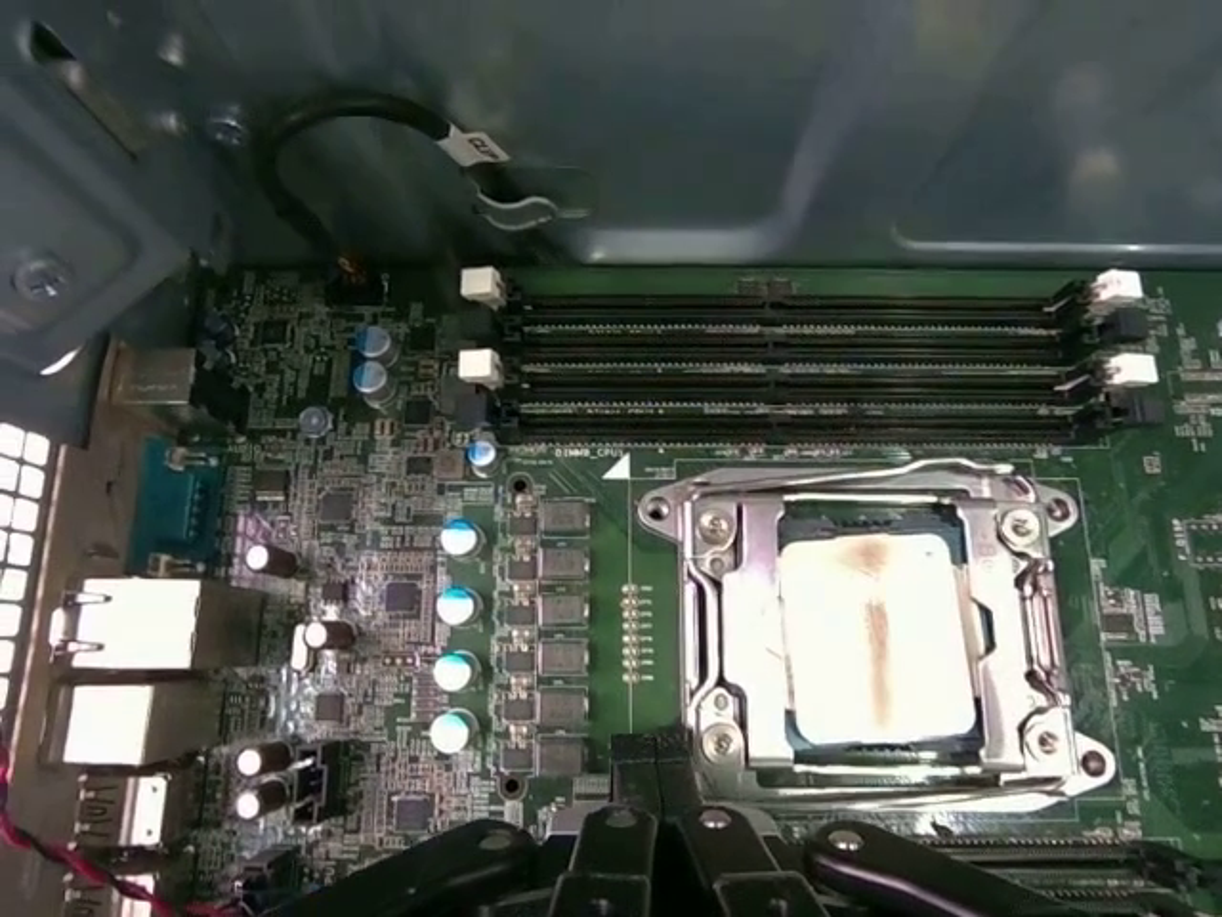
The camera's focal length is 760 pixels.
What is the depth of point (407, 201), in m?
0.167
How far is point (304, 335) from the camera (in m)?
0.187
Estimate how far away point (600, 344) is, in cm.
18.3
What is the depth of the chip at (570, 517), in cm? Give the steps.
Physical size ≈ 1.1 cm
Endpoints: (541, 517), (589, 517)
Size in the image = 589 - 541 = 48 px
Depth = focal length · physical size / size in the image = 760 · 1.1 / 48 = 17.4 cm
